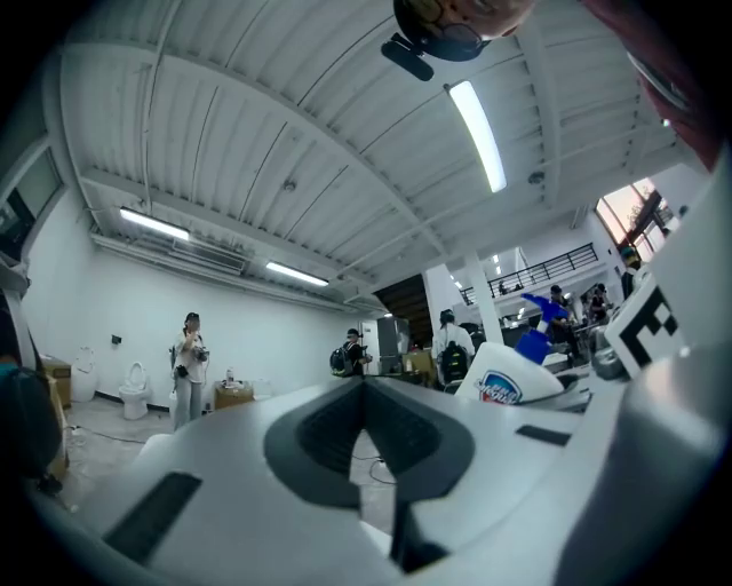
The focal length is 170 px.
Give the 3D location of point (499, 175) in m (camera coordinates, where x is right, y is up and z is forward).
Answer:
(1.322, 1.127, 1.216)

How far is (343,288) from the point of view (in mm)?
4159

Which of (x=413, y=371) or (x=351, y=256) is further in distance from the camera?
(x=351, y=256)

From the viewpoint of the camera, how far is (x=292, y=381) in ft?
10.80

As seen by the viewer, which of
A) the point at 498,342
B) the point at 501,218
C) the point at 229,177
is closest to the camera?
the point at 229,177

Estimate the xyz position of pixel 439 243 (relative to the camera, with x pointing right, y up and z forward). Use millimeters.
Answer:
(1185, 746, 2480)

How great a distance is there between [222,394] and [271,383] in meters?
1.21

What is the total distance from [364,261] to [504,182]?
8.174 feet

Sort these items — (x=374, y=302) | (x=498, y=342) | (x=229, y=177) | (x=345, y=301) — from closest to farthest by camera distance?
(x=229, y=177) < (x=498, y=342) < (x=345, y=301) < (x=374, y=302)

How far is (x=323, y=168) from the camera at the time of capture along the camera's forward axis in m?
1.53

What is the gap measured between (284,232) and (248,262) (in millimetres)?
1268

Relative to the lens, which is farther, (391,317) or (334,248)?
(391,317)

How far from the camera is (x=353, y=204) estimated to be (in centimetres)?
200.5

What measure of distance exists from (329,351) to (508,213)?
4695 millimetres

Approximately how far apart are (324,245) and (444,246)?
203.3 cm

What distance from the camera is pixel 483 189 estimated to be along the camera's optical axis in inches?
67.74

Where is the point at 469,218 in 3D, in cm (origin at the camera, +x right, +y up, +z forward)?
(158.3, 109.5, 220.7)

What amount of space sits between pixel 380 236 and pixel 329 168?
1290mm

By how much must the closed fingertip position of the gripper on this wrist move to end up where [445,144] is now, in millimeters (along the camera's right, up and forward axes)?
(795, 1491, 1168)

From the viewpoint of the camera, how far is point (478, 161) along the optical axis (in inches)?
54.86

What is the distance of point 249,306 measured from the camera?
3.15 m

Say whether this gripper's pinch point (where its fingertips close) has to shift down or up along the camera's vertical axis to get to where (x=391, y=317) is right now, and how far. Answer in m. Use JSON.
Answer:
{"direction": "down", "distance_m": 0.502}

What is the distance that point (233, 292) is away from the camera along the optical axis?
117.20 inches

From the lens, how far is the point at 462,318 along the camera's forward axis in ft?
12.11

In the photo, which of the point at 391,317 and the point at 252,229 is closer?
the point at 252,229

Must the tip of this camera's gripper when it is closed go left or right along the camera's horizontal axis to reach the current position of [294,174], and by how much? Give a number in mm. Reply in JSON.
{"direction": "left", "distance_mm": 743}

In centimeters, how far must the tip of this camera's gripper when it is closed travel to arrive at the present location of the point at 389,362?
323.0
